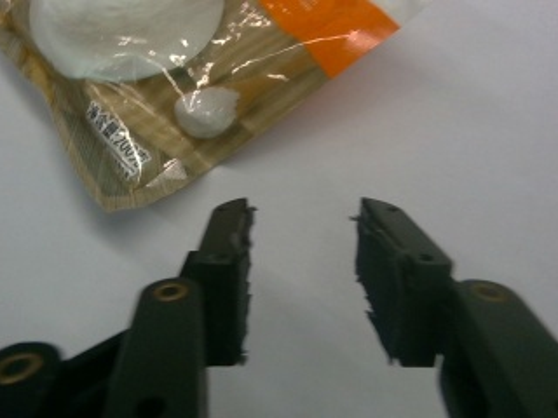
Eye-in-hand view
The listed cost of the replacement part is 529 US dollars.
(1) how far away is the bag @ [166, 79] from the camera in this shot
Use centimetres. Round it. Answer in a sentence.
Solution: By my estimate, the bag @ [166, 79] is 16 centimetres from the camera.
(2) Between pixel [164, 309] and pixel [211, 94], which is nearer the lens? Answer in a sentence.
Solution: For pixel [211, 94] versus pixel [164, 309], closer to the camera is pixel [164, 309].
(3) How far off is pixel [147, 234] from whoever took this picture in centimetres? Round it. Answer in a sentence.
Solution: The camera is separated from pixel [147, 234] by 16 centimetres.
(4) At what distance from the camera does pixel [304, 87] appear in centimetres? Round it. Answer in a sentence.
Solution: The range from the camera to pixel [304, 87] is 16 centimetres.
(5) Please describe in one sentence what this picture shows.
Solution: The picture shows the two dark jaws of a gripper spread apart above a plain pale surface, with a shiny printed plastic package in brown, white and orange at the upper left.
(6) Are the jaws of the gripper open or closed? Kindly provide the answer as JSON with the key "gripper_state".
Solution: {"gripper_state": "open"}
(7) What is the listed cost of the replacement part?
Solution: 529 US dollars
